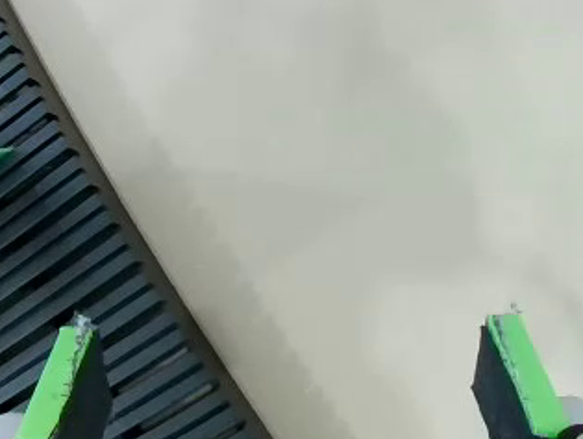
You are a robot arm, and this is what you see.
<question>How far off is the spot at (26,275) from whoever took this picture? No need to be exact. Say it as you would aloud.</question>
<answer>two hundred twenty-nine millimetres</answer>
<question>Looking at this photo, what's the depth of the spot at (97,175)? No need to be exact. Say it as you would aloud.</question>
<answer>two hundred forty millimetres</answer>
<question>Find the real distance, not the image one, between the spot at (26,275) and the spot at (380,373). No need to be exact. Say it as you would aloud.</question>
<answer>one hundred thirty-two millimetres</answer>
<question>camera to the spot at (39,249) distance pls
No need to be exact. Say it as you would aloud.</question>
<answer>two hundred twenty-eight millimetres</answer>
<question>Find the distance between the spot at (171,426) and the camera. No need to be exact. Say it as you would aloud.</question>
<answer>two hundred twenty-one millimetres</answer>
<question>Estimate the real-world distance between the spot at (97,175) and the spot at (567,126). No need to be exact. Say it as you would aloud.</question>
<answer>one hundred seventy-five millimetres</answer>
